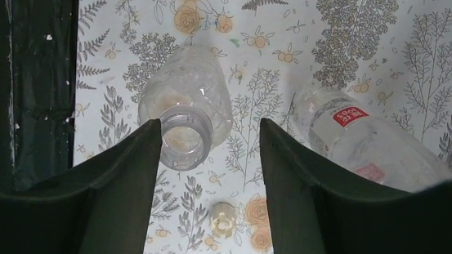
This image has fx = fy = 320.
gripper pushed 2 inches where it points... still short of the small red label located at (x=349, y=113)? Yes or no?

yes

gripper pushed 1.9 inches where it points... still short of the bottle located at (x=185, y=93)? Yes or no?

no

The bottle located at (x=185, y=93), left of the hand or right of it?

left

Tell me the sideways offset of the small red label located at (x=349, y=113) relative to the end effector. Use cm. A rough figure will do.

right by 12 centimetres

